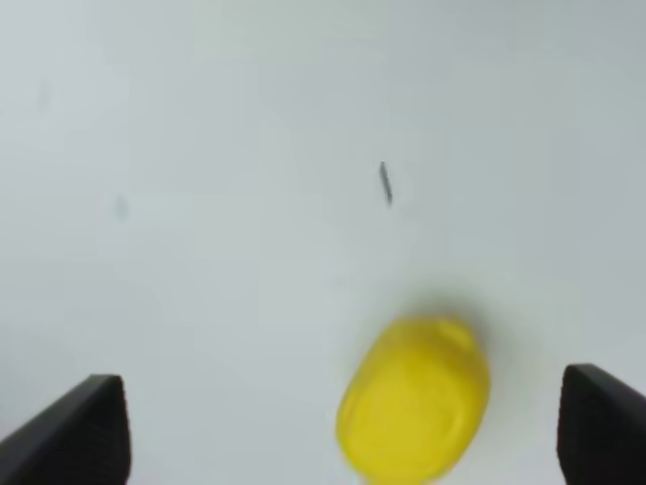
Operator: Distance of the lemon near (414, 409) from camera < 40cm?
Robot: Yes.
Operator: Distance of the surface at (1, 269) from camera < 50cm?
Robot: Yes.
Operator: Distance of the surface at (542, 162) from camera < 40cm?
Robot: Yes.
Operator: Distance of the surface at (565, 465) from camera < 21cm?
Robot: Yes.
